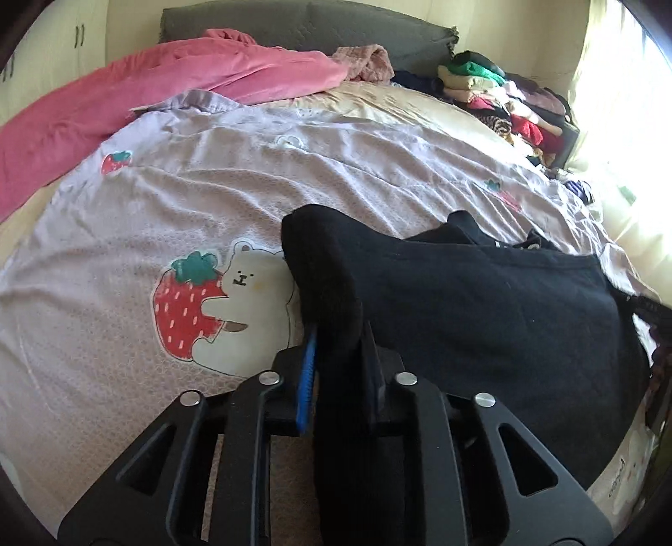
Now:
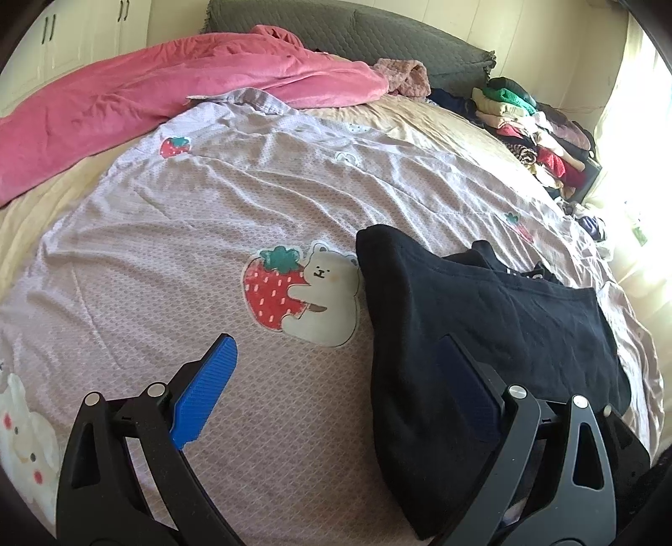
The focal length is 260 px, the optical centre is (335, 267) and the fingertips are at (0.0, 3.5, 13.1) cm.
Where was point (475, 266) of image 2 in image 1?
[453, 243]
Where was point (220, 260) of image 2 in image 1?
[132, 278]
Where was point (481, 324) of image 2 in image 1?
[463, 321]
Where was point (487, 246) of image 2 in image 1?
[468, 218]
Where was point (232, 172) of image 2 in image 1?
[160, 178]
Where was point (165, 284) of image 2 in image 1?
[82, 313]
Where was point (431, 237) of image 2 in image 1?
[394, 215]
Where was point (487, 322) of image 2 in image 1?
[471, 316]
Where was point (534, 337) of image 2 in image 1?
[540, 323]
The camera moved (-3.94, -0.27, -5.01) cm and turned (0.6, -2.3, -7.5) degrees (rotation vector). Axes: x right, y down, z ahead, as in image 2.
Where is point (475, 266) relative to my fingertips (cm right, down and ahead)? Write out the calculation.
In image 1: (453, 243)
Lens distortion: too large to triangulate
Depth: about 23.3 cm
Right of the camera: about 14.0 cm
Down from the camera: about -0.2 cm
From the fingertips = (right, down, depth) - fingertips = (14.0, -0.2, 23.3) - (0.0, 3.5, 13.1) = (14.0, -3.7, 10.2) cm
Between the fingers? no
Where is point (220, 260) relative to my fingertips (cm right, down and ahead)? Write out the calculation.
In image 1: (132, 278)
Lens distortion: too large to triangulate
Depth: about 18.9 cm
Right of the camera: about -9.0 cm
Down from the camera: about -0.6 cm
From the fingertips = (right, down, depth) - fingertips = (-9.0, -0.6, 18.9) - (0.0, 3.5, 13.1) = (-9.0, -4.1, 5.8) cm
Between the fingers? no
